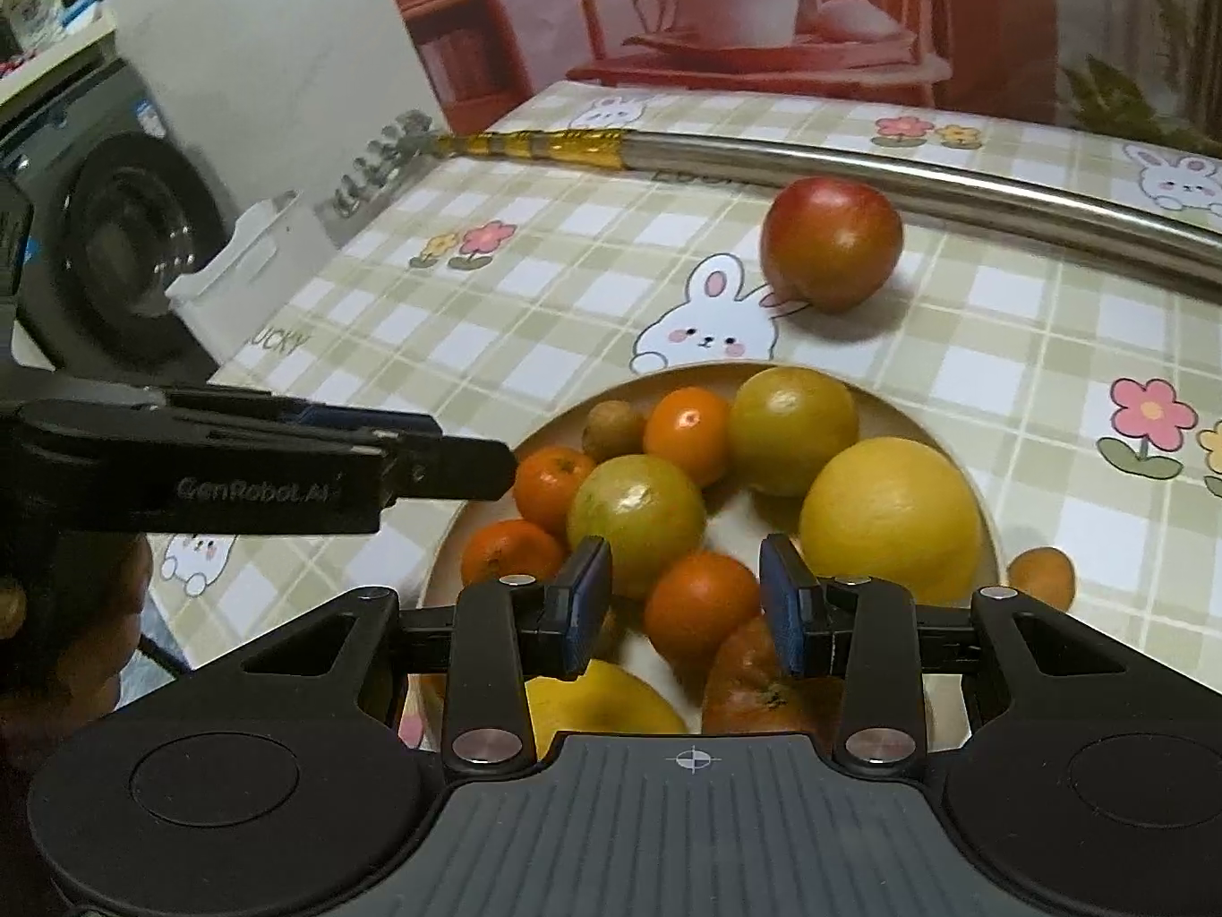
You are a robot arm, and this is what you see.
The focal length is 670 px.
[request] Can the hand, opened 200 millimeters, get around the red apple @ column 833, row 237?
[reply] yes
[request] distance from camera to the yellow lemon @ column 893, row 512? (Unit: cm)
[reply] It's about 17.9 centimeters away.
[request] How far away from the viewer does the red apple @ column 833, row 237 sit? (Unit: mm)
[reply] Estimated at 282 millimeters.
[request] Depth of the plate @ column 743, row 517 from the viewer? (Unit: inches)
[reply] Around 9.6 inches.
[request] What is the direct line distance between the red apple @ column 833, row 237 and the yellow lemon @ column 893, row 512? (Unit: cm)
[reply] The distance is about 14.5 centimeters.
